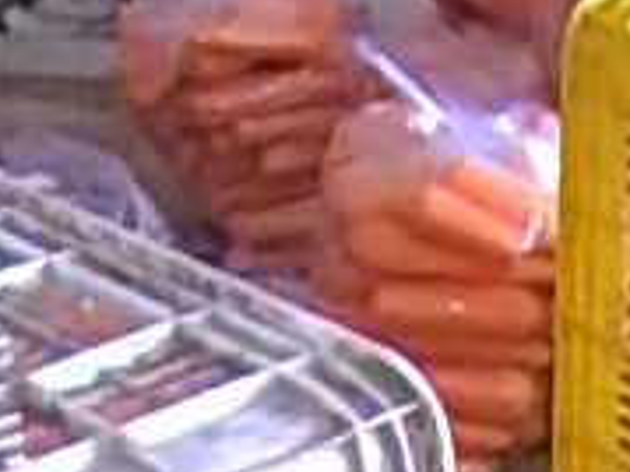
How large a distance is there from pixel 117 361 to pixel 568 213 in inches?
22.07

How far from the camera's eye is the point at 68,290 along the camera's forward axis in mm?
950

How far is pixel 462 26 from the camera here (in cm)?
191.4

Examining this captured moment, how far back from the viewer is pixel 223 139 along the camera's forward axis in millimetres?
2201

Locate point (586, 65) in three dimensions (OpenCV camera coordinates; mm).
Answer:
(167, -106, 1285)

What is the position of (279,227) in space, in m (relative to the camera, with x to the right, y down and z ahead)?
(-0.035, -0.009, 2.134)

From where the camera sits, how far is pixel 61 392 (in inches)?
33.32

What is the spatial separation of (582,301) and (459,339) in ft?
1.235

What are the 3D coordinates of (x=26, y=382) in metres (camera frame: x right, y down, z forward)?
(-0.114, 0.058, 0.841)

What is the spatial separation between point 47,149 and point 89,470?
1114 millimetres

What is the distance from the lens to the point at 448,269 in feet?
5.680

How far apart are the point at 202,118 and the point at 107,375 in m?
1.379

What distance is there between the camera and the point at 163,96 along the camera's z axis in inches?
87.96

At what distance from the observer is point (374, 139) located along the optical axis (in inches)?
70.13

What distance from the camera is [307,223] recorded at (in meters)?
2.078

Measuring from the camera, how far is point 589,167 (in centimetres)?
129.5

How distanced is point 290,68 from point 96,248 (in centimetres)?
119.8
